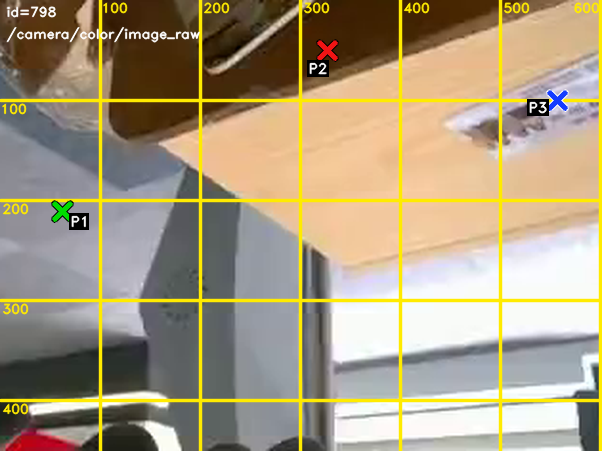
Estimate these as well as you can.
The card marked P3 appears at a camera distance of 424 mm.
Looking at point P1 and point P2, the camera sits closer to point P2.
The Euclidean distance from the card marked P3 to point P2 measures 301 mm.
